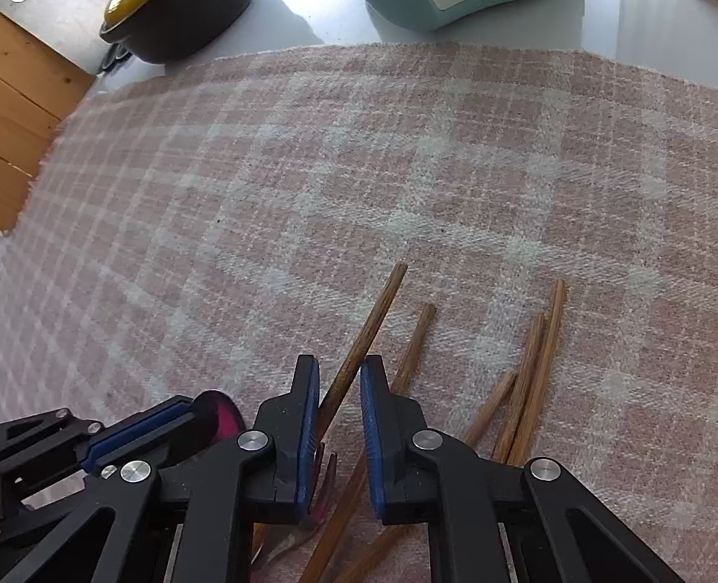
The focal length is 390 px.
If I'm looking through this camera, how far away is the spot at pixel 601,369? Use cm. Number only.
11.0
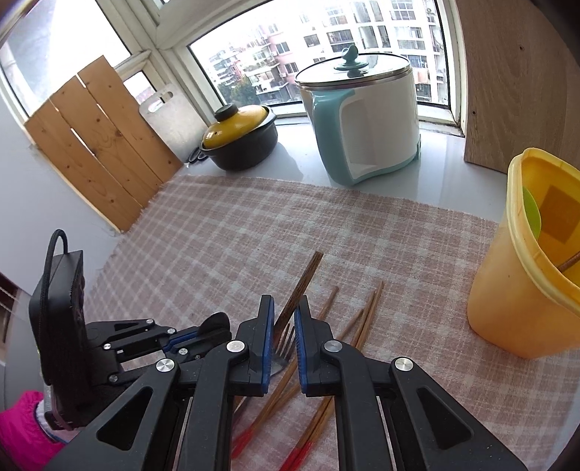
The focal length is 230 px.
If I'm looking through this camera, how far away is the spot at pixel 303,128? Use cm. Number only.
47.4
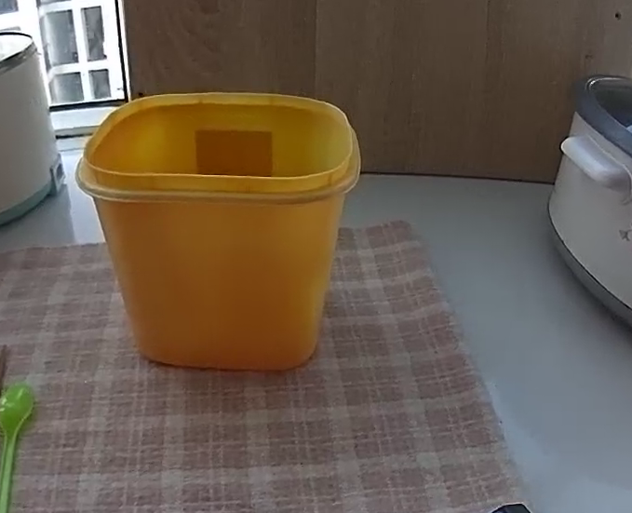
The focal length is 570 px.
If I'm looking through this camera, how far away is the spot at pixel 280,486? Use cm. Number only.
28.9
